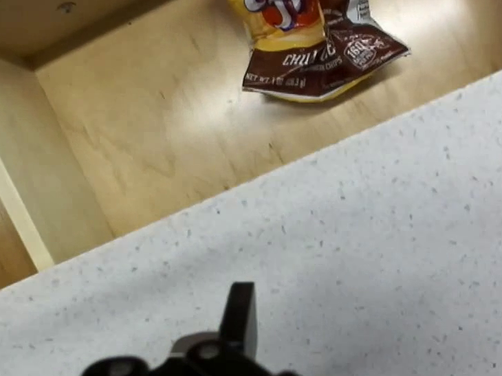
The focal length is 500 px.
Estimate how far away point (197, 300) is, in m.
0.249
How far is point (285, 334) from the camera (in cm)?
24.9
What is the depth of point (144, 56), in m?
0.387
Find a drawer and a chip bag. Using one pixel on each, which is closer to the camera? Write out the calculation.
Drawer: at (116, 128), depth ≈ 40.0 cm
Chip bag: at (321, 43), depth ≈ 34.4 cm
Compare the depths: 34.4 < 40.0
Closer: chip bag
